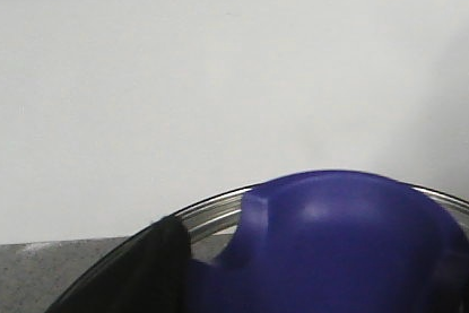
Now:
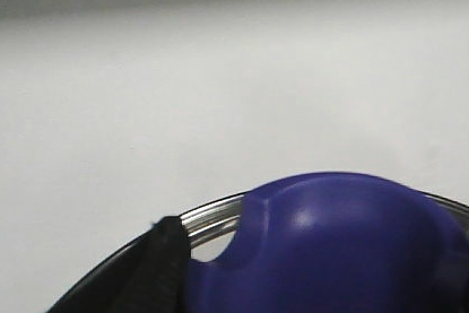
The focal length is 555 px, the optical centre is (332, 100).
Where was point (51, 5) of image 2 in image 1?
out of view
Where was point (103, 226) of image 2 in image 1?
[374, 136]
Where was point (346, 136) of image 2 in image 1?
out of view
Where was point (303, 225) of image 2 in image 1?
moved
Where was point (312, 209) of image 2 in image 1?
moved
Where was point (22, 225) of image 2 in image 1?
[308, 124]
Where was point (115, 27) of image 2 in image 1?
out of view
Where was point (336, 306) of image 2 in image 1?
moved
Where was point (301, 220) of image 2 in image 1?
moved
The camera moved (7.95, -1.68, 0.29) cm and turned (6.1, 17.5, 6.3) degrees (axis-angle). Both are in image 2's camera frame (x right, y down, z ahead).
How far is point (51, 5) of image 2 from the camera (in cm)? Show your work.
In image 1: out of view, so can't triangulate
Depth ≈ 35.4 cm
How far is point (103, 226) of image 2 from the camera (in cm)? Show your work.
In image 1: (374, 136)
Lens distortion: small
Corrected for the turn = (374, 136) rotated by (-6.1, -17.5, -6.3) degrees = (209, 202)
Disparity in x = 209 - 103 = 106 px
Pixels from centre = 209 - 332 = -123 px
Depth = (focal length × move right - pixels from centre × move ahead) / disparity = (555 × 7.95 - (-123) × 0.29) / 106 = (4412.25 - (-35.67)) / 106 = 4447.92 / 106 = 42.0 cm
